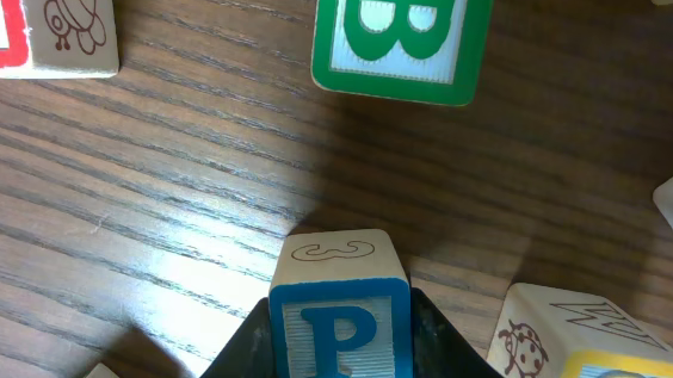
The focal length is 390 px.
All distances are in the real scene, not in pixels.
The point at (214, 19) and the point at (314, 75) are 43mm apart.
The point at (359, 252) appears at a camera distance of 94mm.
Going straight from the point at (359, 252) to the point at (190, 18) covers 72mm.
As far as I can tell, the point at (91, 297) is 114mm from the camera.
